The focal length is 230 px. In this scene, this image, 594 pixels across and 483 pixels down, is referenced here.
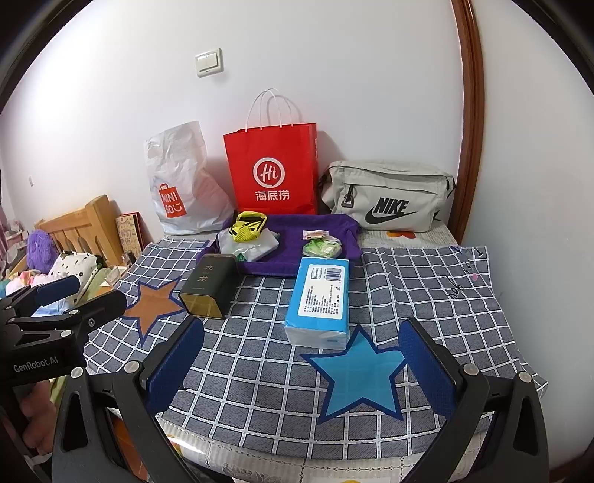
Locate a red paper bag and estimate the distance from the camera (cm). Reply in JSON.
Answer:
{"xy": [273, 171], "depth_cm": 56.5}

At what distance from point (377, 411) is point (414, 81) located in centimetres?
77.2

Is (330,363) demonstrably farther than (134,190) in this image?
No

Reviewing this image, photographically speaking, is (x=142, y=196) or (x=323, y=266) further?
(x=142, y=196)

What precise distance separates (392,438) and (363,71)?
31.20 inches

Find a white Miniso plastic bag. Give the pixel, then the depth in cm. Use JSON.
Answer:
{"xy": [182, 190], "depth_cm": 52.6}

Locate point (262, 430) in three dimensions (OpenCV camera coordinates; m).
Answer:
(-0.051, 0.229, 0.227)

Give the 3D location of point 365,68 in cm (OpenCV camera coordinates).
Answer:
(17.9, -51.5, 46.8)

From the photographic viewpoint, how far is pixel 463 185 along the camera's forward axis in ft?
1.932

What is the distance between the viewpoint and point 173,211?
0.570m

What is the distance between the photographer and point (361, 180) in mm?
548

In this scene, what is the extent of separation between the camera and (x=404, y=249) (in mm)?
523

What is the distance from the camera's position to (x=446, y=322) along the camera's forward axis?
0.336 metres

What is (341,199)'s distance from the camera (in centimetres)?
59.2

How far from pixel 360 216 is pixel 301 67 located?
0.461 meters

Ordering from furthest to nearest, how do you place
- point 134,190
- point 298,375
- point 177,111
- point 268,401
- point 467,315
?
point 134,190, point 177,111, point 467,315, point 298,375, point 268,401

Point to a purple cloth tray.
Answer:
(293, 266)

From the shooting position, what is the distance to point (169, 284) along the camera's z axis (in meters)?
0.467

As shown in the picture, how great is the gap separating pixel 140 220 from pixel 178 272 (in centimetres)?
57.5

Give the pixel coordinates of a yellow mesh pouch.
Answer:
(248, 226)

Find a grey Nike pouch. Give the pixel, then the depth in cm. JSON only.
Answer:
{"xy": [386, 195], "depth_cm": 54.3}

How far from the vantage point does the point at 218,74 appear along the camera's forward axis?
1.649 feet

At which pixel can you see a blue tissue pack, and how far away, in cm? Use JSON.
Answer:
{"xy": [321, 301], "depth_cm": 33.8}
